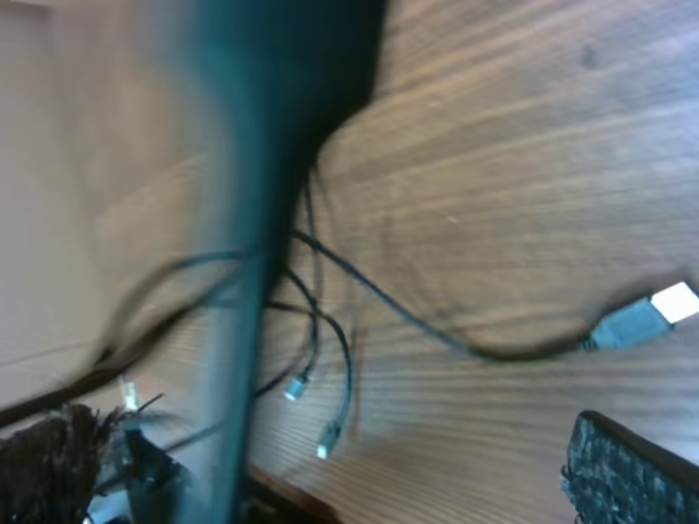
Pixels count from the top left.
### How far does the camera sit from the surface at x=313, y=441? Round it.
The scene depth at the surface at x=313, y=441 is 42 cm.

### How far off is the surface at x=358, y=488 from whoever took this picture? Round it.
The image puts the surface at x=358, y=488 at a depth of 38 cm.

### does the surface at x=436, y=421 exceed 69 cm in distance from the camera
Answer yes or no.
No.

### camera to the surface at x=558, y=259 distance pls
Round it.
Measured from the camera, the surface at x=558, y=259 is 21 cm away.

### depth from camera for the surface at x=503, y=28
Round it.
The camera's distance to the surface at x=503, y=28 comes out to 21 cm.

